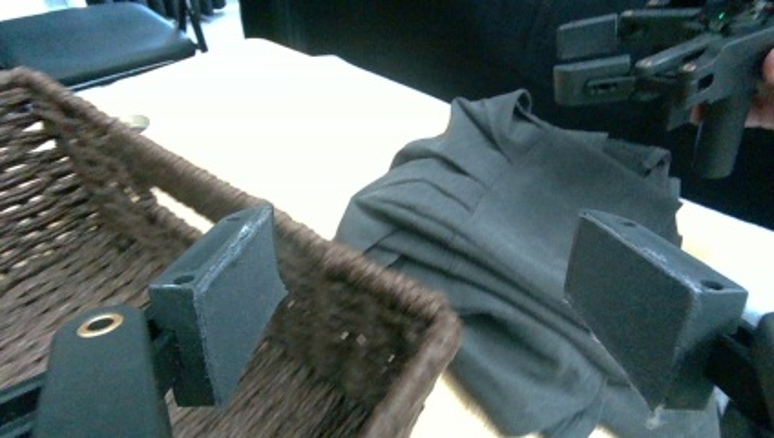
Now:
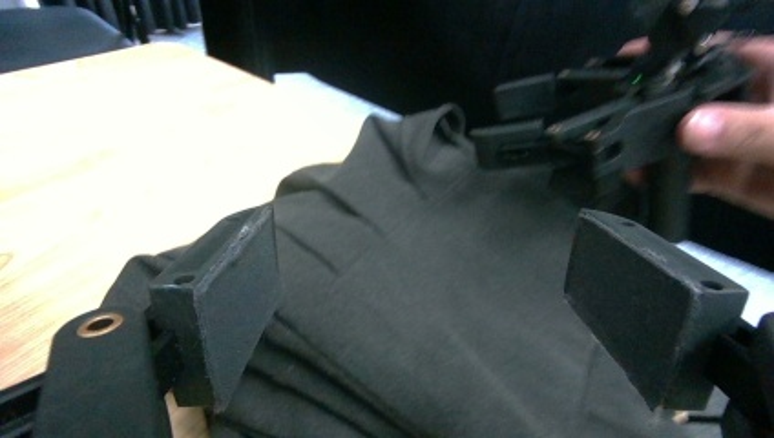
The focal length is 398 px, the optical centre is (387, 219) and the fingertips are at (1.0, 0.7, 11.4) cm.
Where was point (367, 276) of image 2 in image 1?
[488, 214]
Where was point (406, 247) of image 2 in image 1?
[504, 196]
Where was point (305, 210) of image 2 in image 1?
[432, 171]
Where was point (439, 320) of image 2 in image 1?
[536, 243]
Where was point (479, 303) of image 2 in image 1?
[560, 233]
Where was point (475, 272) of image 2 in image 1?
[555, 212]
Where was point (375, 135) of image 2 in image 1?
[463, 115]
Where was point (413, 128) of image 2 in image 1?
[496, 108]
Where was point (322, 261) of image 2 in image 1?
[460, 203]
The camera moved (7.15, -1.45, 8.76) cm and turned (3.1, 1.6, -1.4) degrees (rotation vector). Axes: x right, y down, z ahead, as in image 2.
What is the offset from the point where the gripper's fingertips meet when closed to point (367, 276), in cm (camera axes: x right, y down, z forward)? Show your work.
Same point in image 1: (488, 214)
Lens distortion: small
Corrected for the turn = (488, 214) rotated by (-3.1, -1.6, 1.4) degrees = (476, 238)
Disparity in x = 476 - 367 = 109 px
Pixels from centre = 476 - 387 = 89 px
Depth = (focal length · move right - pixels from centre · move ahead) / disparity = (398 · 7.15 - 89 · 8.76) / 109 = (2845.7 - 779.64) / 109 = 2066.06 / 109 = 19.0 cm
Right of the camera = (x - centre x) · depth / focal length = (367 - 387) · 19.0 / 398 = -1.0 cm
Down from the camera = (y - centre y) · depth / focal length = (276 - 219) · 19.0 / 398 = 2.7 cm
Offset = (right, down, depth) - fingertips = (-1.0, 2.7, 19.0) - (1.0, 0.7, 11.4) = (-2.0, 2.0, 7.6) cm
Between the fingers? no
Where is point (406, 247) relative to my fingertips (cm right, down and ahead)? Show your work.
Same point in image 1: (504, 196)
Lens distortion: small
Corrected for the turn = (504, 196) rotated by (-3.1, -1.6, 1.4) degrees = (492, 220)
Disparity in x = 492 - 406 = 86 px
Pixels from centre = 492 - 387 = 105 px
Depth = (focal length · move right - pixels from centre · move ahead) / disparity = (398 · 7.15 - 105 · 8.76) / 86 = (2845.7 - 919.8) / 86 = 1925.9 / 86 = 22.4 cm
Right of the camera = (x - centre x) · depth / focal length = (406 - 387) · 22.4 / 398 = 1.1 cm
Down from the camera = (y - centre y) · depth / focal length = (247 - 219) · 22.4 / 398 = 1.6 cm
Offset = (right, down, depth) - fingertips = (1.1, 1.6, 22.4) - (1.0, 0.7, 11.4) = (0.1, 0.9, 11.0) cm
Between the fingers? no
